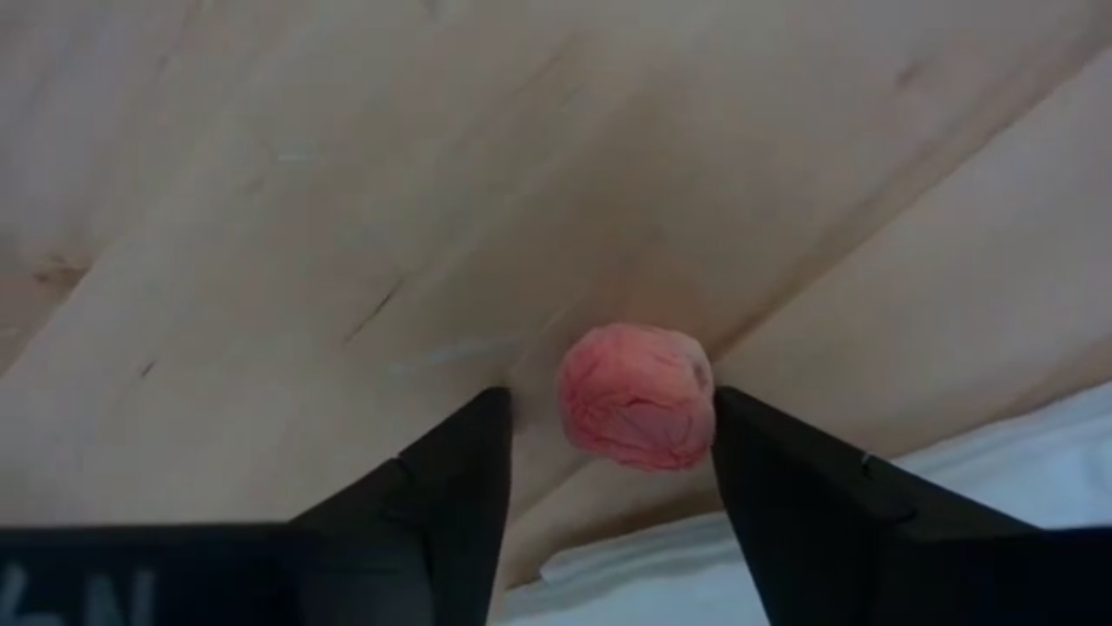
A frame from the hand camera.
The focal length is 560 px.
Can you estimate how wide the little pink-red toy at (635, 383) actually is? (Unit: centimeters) About 2.4 cm.
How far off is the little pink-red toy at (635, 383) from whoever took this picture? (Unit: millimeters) About 86 mm.
